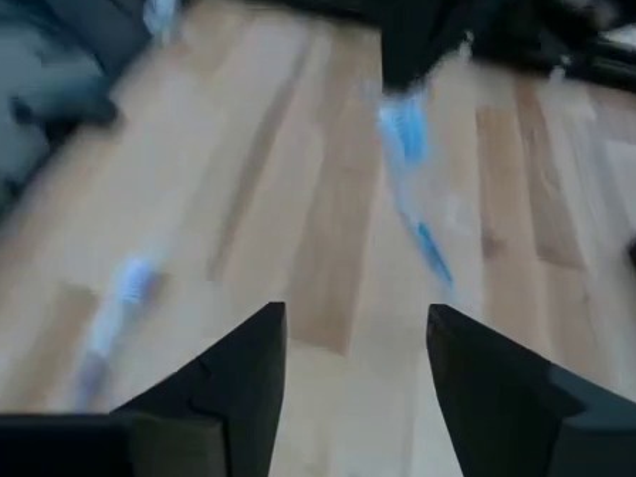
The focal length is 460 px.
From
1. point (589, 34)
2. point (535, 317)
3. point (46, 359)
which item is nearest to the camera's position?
point (589, 34)

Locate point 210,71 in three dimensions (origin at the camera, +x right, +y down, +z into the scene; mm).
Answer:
(-103, -160, 440)

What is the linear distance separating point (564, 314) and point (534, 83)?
307 millimetres

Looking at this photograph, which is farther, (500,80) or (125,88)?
(500,80)

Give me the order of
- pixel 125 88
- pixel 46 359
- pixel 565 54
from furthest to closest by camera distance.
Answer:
pixel 565 54
pixel 125 88
pixel 46 359

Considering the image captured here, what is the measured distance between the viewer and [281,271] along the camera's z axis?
0.310 meters

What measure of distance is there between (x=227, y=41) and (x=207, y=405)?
0.481 m

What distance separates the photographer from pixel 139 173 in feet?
1.136

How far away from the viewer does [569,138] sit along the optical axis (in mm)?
458

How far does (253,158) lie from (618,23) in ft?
0.833

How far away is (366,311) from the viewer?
0.982 feet

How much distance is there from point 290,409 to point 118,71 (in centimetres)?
34.5

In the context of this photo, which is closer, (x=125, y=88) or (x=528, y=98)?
(x=125, y=88)

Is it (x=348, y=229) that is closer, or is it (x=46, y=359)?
(x=46, y=359)

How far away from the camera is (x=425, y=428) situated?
25.8 cm

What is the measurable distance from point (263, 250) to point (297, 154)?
4.16 inches

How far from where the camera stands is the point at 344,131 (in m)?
0.414

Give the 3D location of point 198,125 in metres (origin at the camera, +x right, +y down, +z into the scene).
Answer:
(-0.102, -0.096, 0.389)

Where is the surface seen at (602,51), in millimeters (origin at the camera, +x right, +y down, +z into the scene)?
(335, -220, 542)

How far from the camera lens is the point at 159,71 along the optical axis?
0.428 metres

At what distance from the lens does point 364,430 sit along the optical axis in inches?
9.91

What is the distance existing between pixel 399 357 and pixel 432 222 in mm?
121

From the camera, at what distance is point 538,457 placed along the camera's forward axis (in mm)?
62
